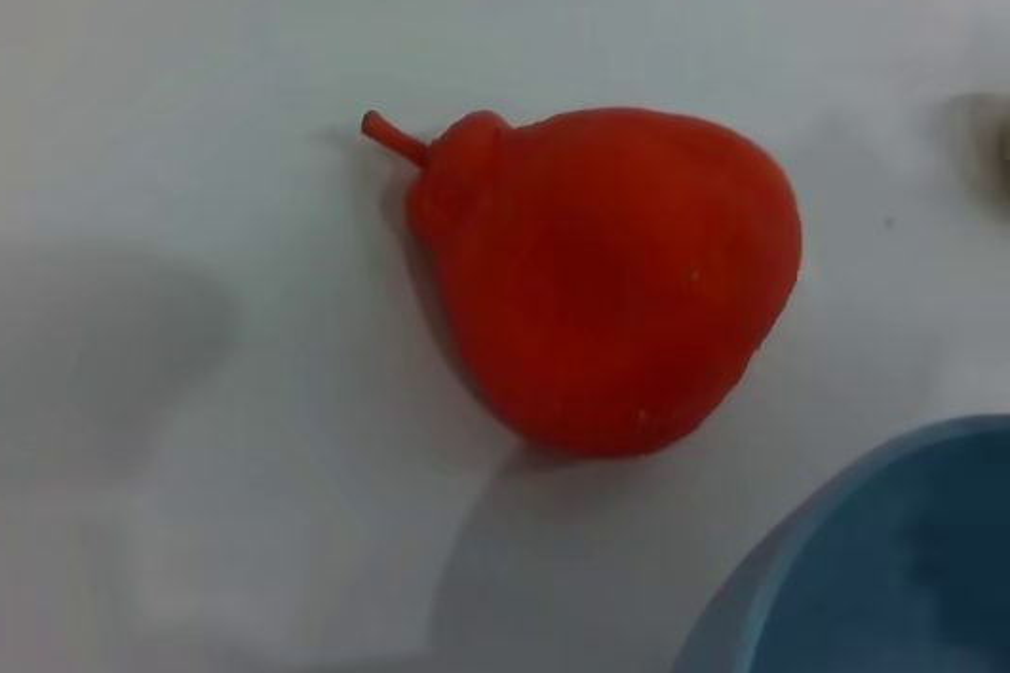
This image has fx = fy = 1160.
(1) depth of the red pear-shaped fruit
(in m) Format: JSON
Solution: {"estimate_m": 0.237}
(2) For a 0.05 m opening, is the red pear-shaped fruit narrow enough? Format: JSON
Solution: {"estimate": false}
